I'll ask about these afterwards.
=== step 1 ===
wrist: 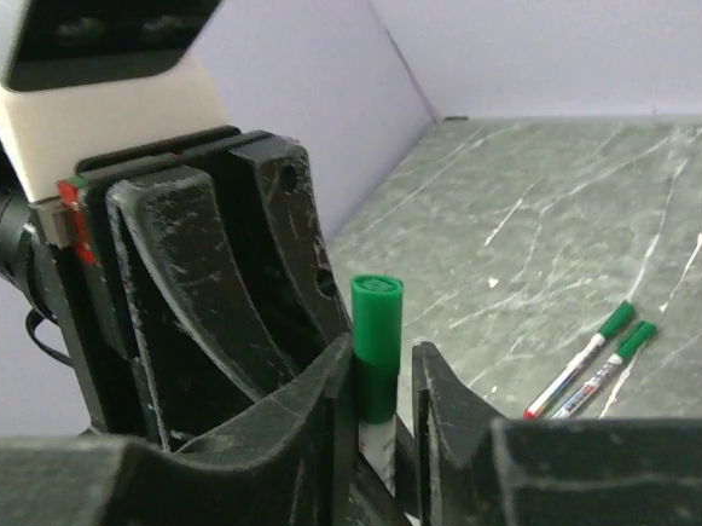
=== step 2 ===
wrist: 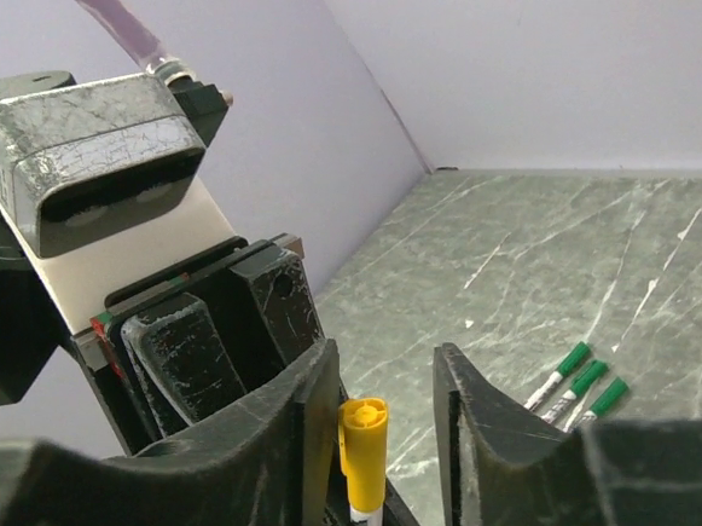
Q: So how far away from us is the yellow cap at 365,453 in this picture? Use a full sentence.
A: The yellow cap at 365,453 has a depth from the camera of 5.5 inches.
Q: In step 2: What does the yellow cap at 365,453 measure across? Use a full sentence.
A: Edge to edge, the yellow cap at 365,453 spans 0.5 inches.
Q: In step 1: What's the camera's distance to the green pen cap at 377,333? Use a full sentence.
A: Relative to the camera, the green pen cap at 377,333 sits at a depth of 4.9 inches.
